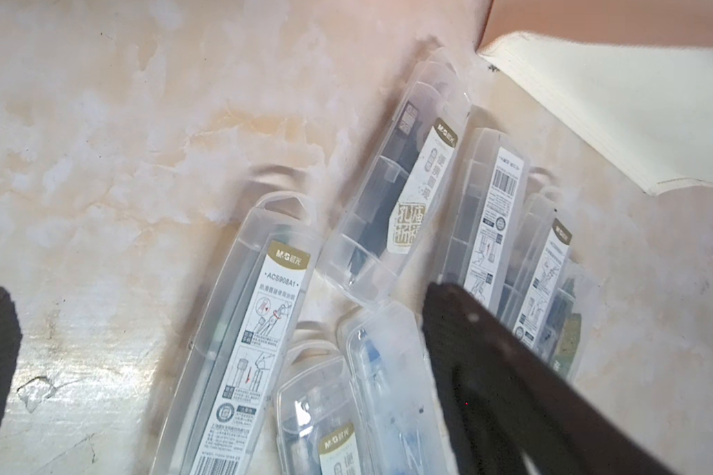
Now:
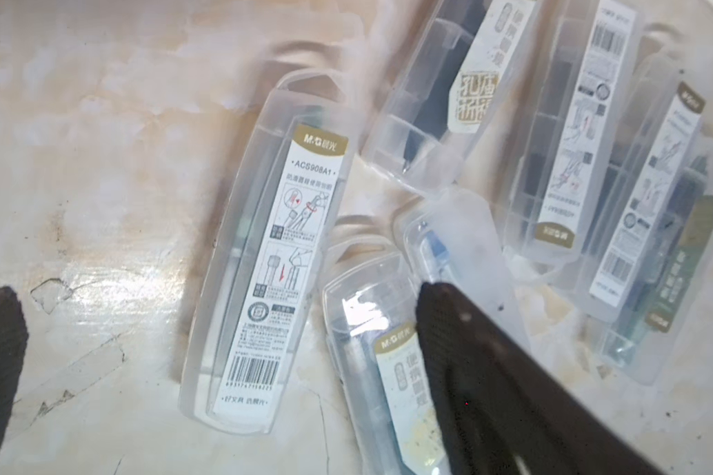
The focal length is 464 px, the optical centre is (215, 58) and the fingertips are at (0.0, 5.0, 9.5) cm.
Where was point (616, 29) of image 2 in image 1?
[510, 174]
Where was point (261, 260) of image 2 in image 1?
[232, 363]
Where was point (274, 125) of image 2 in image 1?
[252, 239]
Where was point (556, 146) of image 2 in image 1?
[466, 267]
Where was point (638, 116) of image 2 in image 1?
[525, 243]
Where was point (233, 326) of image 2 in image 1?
[202, 426]
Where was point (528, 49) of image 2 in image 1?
[447, 184]
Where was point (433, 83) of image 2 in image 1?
[376, 209]
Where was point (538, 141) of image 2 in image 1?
[453, 262]
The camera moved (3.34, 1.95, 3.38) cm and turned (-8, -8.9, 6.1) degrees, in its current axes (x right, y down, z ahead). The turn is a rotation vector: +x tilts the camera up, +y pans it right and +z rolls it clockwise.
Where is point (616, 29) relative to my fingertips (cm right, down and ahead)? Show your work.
In image 1: (510, 174)
Lens distortion: small, but non-square pixels can throw off triangulation
Depth by eye ≈ 21.7 cm
Right of the camera ≈ 18.8 cm
Down from the camera ≈ -1.2 cm
From the fingertips = (right, down, depth) - fingertips = (18.8, -1.2, 21.7) - (0.0, 5.0, 9.5) = (18.8, -6.2, 12.2) cm
Between the fingers? no
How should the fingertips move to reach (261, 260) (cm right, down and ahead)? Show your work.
In image 1: (232, 363)
Lens distortion: small
With the camera's turn undone = (232, 363) rotated by (8, 8.9, -6.1) degrees = (329, 276)
Disparity in x = 329 - 261 = 68 px
Pixels from centre = 329 - 215 = 114 px
Depth = (focal length · move right - pixels from centre · move ahead) / disparity = (464 · 3.34 - 114 · 3.38) / 68 = (1549.76 - 385.32) / 68 = 1164.44 / 68 = 17.1 cm
Right of the camera ≈ 1.7 cm
Down from the camera ≈ 7.0 cm
From the fingertips = (right, down, depth) - fingertips = (1.7, 7.0, 17.1) - (0.0, 5.0, 9.5) = (1.7, 2.0, 7.6) cm
Between the fingers? no
